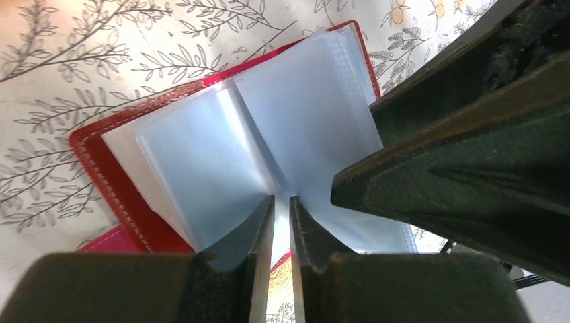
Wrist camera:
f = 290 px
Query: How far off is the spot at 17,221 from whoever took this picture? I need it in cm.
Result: 11 cm
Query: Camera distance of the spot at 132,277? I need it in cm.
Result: 3 cm
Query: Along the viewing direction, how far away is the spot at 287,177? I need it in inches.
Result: 6 in
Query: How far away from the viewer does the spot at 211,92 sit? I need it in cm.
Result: 13 cm
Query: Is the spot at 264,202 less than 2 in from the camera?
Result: no
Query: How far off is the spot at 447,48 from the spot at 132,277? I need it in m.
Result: 0.13 m
